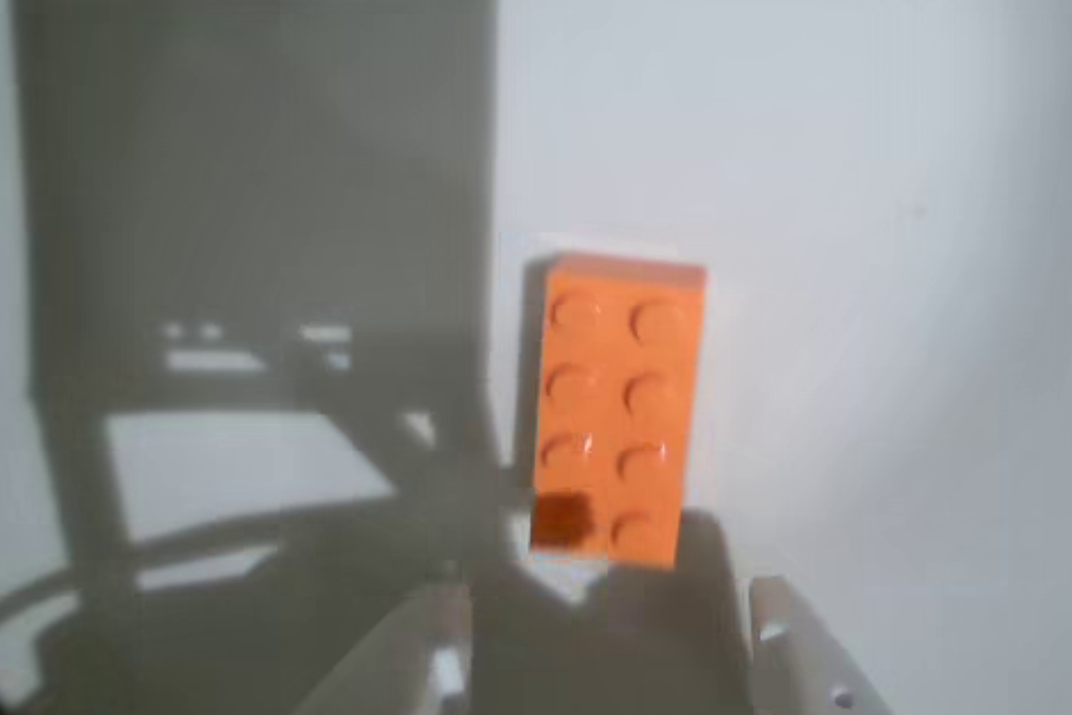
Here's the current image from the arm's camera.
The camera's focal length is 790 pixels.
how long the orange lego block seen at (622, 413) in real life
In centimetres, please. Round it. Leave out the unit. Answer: 4
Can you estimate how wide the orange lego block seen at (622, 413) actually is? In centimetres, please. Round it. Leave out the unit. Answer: 2
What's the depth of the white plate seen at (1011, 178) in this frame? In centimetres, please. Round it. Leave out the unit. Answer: 10
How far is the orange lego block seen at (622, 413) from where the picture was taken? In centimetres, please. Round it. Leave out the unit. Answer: 10
